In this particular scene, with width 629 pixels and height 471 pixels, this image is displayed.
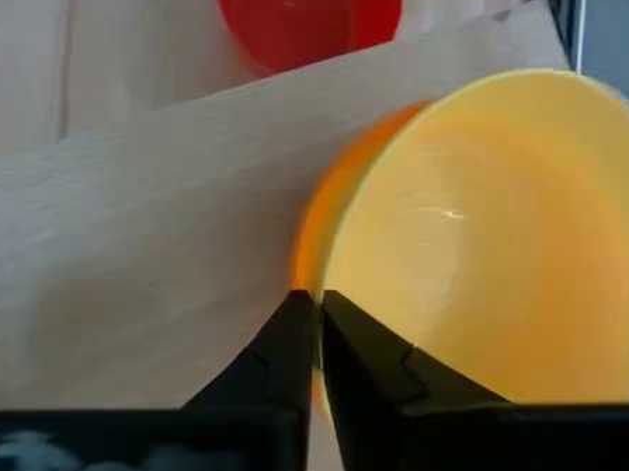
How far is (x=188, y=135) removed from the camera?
0.518 feet

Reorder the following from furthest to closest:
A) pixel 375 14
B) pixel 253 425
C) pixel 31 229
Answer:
pixel 375 14 → pixel 31 229 → pixel 253 425

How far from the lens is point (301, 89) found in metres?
0.17

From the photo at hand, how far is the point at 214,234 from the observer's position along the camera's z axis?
16.0 centimetres

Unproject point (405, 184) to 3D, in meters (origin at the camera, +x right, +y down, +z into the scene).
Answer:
(0.028, -0.016, 0.148)

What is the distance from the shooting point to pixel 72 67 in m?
0.28

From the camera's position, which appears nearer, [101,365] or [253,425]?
[253,425]

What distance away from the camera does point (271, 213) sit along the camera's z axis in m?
0.17

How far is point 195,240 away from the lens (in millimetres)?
158

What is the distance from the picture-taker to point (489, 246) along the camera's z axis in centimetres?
16.2

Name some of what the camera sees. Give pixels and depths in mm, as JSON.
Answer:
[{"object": "yellow mini bowl", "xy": [508, 240], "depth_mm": 162}]

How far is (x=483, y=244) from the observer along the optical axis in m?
0.16

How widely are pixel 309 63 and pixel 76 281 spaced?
0.749 ft

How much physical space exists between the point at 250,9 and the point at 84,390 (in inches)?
10.20

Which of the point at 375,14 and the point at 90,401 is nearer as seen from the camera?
the point at 90,401

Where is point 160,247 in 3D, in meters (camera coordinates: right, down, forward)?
(-0.054, 0.004, 0.155)

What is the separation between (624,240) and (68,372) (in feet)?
0.61
